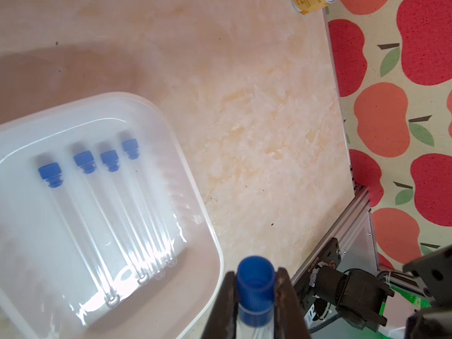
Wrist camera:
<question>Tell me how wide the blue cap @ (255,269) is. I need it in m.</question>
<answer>0.013 meters</answer>
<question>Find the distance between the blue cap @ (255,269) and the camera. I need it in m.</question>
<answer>0.089 meters</answer>
